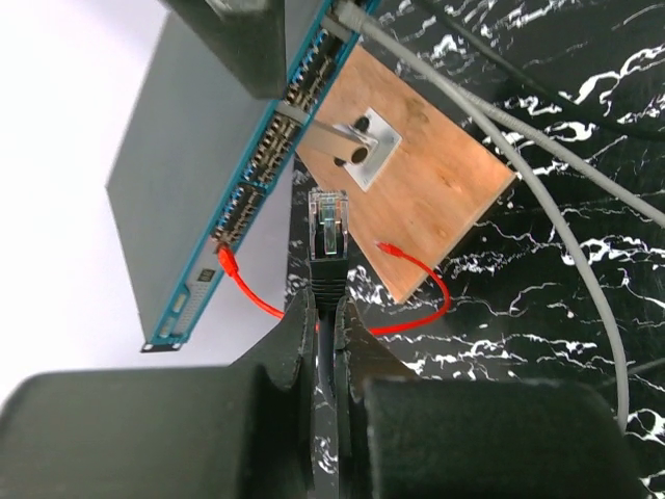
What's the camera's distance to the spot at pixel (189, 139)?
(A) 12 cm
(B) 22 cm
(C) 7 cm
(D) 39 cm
D
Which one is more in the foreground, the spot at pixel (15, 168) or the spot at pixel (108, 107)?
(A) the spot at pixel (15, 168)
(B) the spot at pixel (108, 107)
A
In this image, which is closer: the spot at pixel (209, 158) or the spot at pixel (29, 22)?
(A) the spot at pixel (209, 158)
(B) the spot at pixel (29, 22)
A
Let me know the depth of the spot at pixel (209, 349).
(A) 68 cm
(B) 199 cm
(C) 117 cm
A
